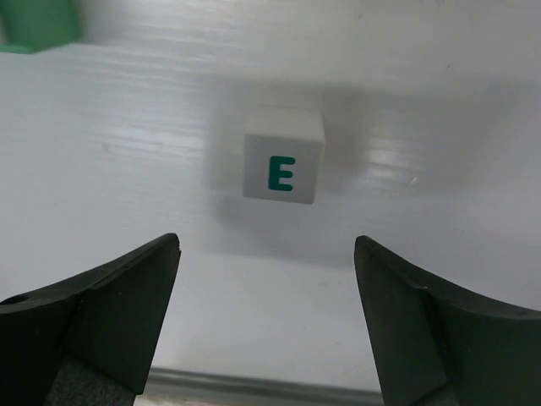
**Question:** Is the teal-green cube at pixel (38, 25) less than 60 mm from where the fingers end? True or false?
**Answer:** false

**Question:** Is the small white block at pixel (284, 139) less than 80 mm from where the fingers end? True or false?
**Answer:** true

